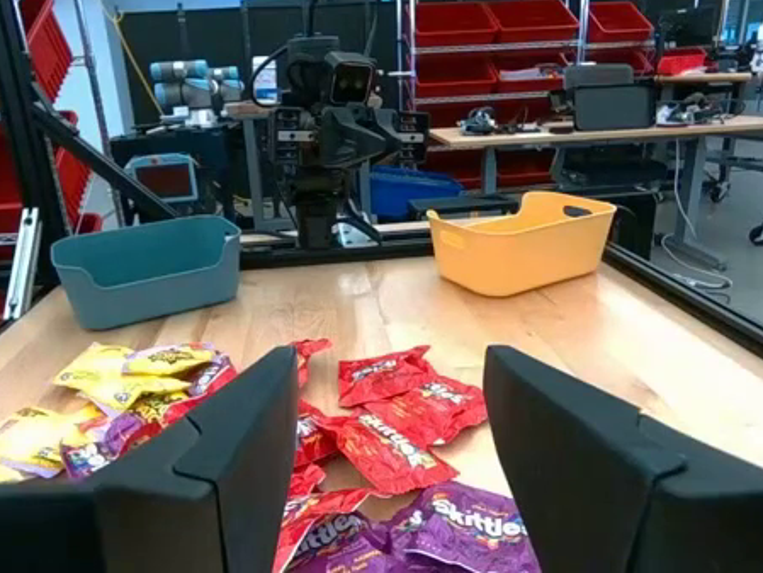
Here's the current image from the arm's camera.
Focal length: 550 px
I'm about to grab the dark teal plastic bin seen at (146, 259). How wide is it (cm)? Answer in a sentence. Width-wise, the dark teal plastic bin seen at (146, 259) comes in at 18.4 centimetres.
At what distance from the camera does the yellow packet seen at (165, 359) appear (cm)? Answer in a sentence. Relative to the camera, the yellow packet seen at (165, 359) sits at a depth of 47.5 centimetres.
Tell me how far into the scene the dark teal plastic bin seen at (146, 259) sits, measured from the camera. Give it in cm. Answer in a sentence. The distance from the camera to the dark teal plastic bin seen at (146, 259) comes out to 69.4 centimetres.
